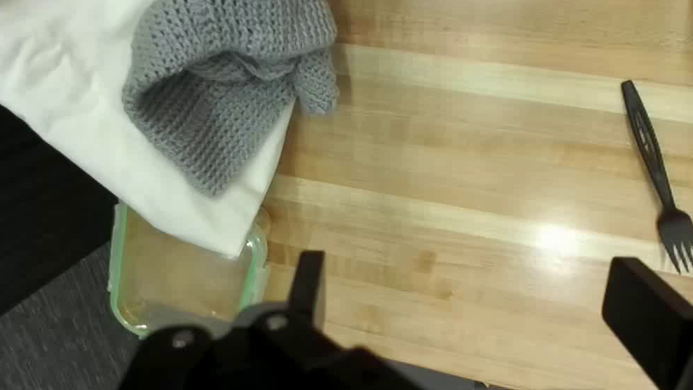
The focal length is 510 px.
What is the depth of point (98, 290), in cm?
223.3
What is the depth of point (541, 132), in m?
0.429
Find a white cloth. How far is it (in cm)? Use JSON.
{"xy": [32, 22], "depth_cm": 34.3}
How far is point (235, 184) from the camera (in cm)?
43.4
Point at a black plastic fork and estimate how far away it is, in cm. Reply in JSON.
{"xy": [677, 231], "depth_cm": 42.9}
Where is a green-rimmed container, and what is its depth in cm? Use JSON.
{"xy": [179, 284], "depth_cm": 53.1}
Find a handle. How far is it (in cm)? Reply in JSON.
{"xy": [642, 130], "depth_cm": 40.3}
